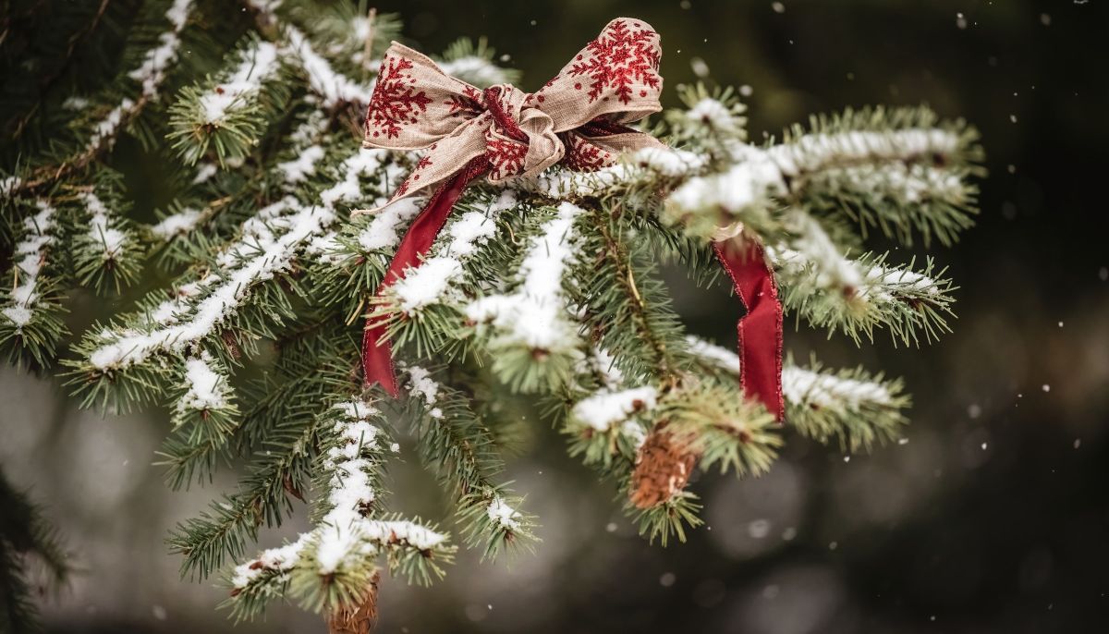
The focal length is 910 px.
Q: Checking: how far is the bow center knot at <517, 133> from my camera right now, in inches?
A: Around 20.2 in
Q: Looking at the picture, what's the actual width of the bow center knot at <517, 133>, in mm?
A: Around 40 mm
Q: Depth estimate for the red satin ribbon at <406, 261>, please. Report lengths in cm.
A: Around 51.1 cm
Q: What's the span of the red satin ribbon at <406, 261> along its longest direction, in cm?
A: Around 14.5 cm
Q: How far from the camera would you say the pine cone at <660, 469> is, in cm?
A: Around 43.8 cm
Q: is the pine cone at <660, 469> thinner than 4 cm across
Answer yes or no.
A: Yes
